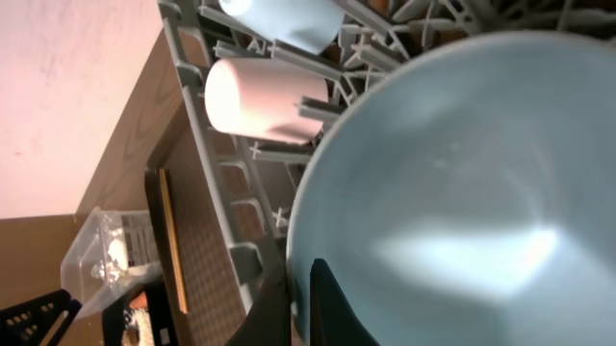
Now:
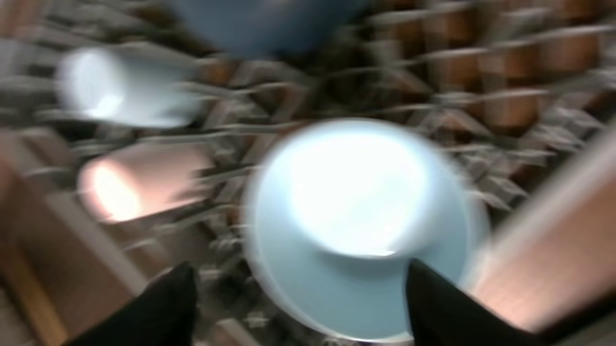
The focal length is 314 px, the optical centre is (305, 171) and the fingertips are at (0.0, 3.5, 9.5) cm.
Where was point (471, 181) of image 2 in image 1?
out of view
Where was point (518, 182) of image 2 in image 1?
out of view
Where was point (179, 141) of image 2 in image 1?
[297, 63]
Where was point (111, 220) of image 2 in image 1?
[214, 130]
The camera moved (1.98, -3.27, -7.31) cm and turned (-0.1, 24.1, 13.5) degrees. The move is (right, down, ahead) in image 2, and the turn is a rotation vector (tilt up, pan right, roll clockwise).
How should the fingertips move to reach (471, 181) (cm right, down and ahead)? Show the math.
In image 1: out of view, so can't triangulate
Depth by eye ≈ 25.4 cm
Right of the camera ≈ 13.6 cm
Down from the camera ≈ 0.8 cm
From the fingertips = (right, down, depth) - fingertips = (13.6, 0.8, 25.4) - (0.0, 3.5, 9.5) = (13.6, -2.7, 15.9) cm
Is that point where the fingertips would close? no
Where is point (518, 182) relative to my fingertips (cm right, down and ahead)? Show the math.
In image 1: out of view, so can't triangulate
Depth by eye ≈ 24.3 cm
Right of the camera ≈ 16.7 cm
Down from the camera ≈ 0.8 cm
From the fingertips = (right, down, depth) - fingertips = (16.7, 0.8, 24.3) - (0.0, 3.5, 9.5) = (16.7, -2.7, 14.8) cm
Is that point where the fingertips would close? no
